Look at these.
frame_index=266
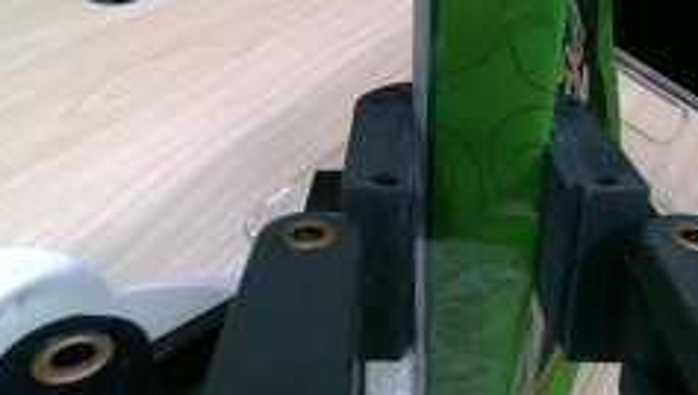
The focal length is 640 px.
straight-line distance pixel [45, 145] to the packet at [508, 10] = 32.0 cm
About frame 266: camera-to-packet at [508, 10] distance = 8.1 cm
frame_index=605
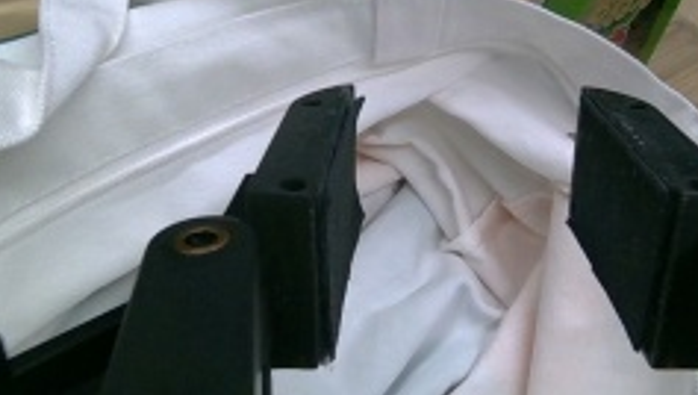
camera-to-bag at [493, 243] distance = 25.9 cm
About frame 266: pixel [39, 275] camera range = 17.4 cm
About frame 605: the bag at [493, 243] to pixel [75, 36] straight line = 16.7 cm
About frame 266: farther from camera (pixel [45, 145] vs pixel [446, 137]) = Pixel [45, 145]
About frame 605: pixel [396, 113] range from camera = 24.6 cm
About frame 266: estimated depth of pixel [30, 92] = 36.8 cm
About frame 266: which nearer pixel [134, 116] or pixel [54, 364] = Pixel [54, 364]
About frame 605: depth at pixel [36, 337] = 18.5 cm
